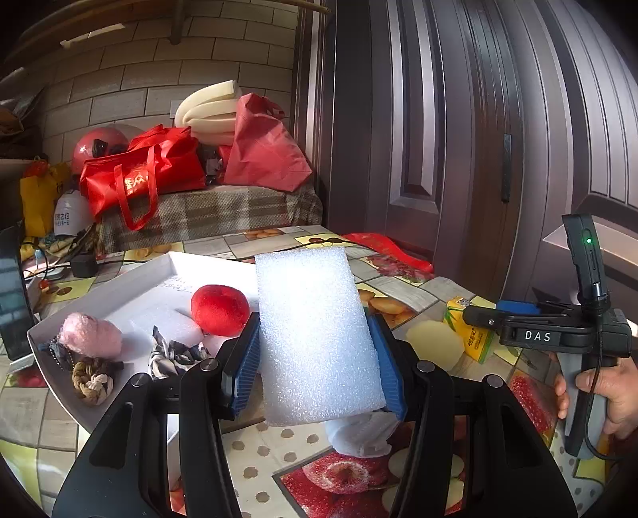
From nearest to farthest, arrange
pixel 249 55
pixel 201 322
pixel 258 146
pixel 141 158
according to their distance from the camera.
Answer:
pixel 201 322 → pixel 141 158 → pixel 258 146 → pixel 249 55

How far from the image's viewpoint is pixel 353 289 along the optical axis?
0.395 feet

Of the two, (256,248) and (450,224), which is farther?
(450,224)

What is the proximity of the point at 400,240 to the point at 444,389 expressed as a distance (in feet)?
2.634

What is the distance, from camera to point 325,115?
78.4cm

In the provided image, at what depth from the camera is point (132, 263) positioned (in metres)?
0.434

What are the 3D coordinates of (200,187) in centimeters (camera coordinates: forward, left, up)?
(68.0, 36.0, 22.9)

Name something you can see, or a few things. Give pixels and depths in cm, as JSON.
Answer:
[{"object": "white tray", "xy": [132, 287], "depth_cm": 30.2}, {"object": "white foam block", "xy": [315, 334], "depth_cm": 10.5}]

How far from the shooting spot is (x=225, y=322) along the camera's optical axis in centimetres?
22.9

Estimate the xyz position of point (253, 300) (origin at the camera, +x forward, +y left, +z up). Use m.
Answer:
(0.335, 0.088, -0.056)

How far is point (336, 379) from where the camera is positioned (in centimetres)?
9.4

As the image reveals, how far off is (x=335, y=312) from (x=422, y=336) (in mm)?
167

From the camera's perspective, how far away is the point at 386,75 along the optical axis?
0.704 m

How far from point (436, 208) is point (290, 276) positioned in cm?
68.8

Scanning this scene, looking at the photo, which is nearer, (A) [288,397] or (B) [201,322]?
(A) [288,397]

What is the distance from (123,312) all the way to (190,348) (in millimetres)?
162

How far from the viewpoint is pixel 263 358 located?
0.325 feet

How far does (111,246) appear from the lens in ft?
1.796
